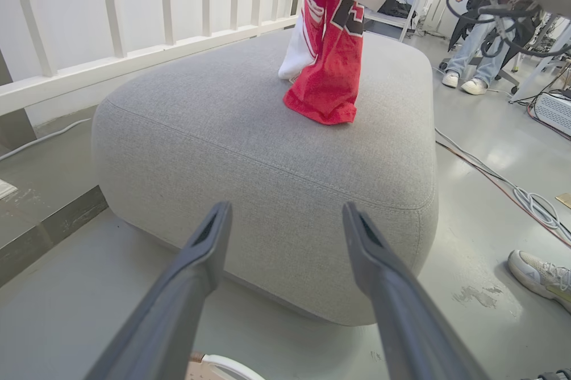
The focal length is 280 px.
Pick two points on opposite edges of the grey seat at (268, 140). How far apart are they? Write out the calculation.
Actual size ≈ 48.5 cm
Endpoints: (132, 79), (437, 216)
Size in the image = √((437 - 132)² + (216 - 79)²) = 334 px
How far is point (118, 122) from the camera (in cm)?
39.1
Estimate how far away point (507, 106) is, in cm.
187.1
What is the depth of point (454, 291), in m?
0.64
